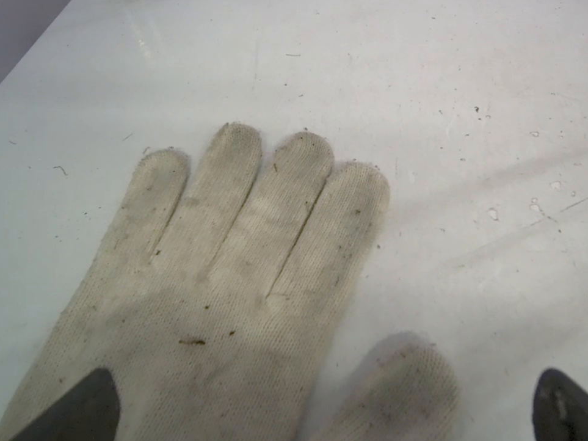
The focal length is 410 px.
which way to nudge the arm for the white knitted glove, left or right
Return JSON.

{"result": "left"}

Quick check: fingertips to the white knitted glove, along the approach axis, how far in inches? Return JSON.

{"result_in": 2.3}

